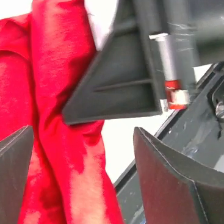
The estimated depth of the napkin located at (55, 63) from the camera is 17.1 cm.
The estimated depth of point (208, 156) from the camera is 37.4 cm.
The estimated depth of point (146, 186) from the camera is 11.8 cm.
